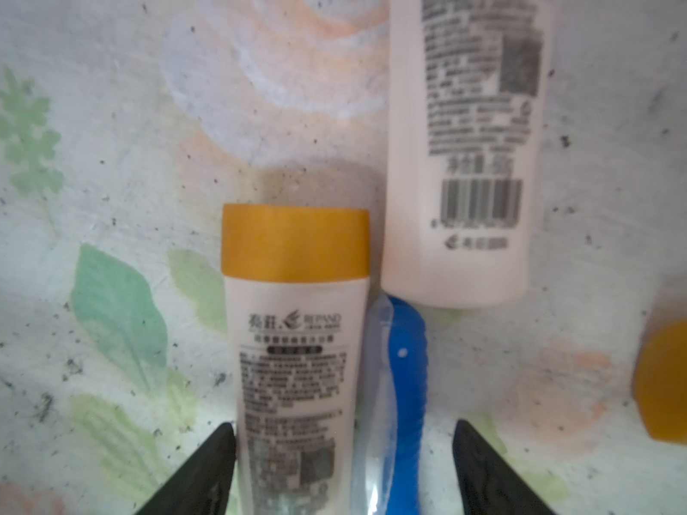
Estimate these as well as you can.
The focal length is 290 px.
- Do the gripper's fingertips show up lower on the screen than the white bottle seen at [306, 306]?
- Yes.
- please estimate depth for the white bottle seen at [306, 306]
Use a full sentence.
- The depth of the white bottle seen at [306, 306] is 2.9 inches.
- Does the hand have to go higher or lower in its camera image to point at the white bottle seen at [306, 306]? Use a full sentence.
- Seen from the hand camera, aiming at the white bottle seen at [306, 306] calls for a shift up.
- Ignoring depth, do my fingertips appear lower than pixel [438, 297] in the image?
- Yes.
